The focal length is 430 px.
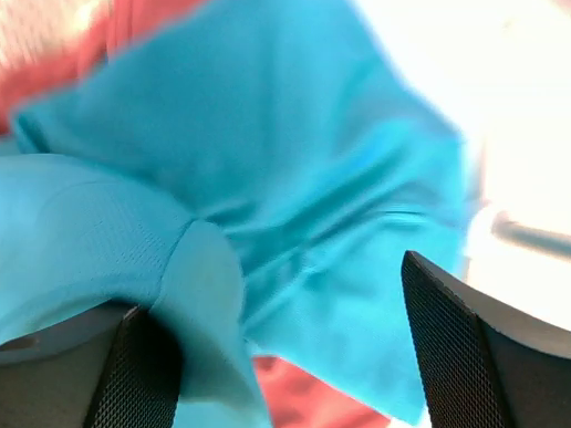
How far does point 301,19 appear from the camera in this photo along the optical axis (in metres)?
0.211

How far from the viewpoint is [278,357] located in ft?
0.858

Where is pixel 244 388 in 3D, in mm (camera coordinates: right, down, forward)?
(-12, 50, 125)

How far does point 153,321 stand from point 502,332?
76 mm

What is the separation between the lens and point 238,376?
0.401 feet

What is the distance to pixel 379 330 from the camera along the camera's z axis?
0.807ft

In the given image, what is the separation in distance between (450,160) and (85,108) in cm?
21.4

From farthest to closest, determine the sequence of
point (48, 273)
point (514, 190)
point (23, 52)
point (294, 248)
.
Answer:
point (514, 190), point (23, 52), point (294, 248), point (48, 273)

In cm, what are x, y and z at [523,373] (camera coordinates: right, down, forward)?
(3.8, 2.5, 6.6)

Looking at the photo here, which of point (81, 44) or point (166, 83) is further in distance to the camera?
point (81, 44)

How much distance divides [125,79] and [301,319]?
0.155 metres

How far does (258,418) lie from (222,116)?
138mm

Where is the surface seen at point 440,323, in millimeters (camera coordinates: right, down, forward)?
(39, 27, 107)

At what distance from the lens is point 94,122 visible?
0.710 ft

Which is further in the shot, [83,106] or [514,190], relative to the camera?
[514,190]

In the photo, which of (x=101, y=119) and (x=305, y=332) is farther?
(x=305, y=332)

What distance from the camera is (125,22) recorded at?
232 millimetres

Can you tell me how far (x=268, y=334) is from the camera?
0.800ft

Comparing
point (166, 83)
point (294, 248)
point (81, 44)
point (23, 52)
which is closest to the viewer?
point (166, 83)

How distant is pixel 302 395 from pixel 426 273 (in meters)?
0.173

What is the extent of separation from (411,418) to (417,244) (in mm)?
101

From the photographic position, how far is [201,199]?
0.221m

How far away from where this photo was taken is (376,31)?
1.215ft
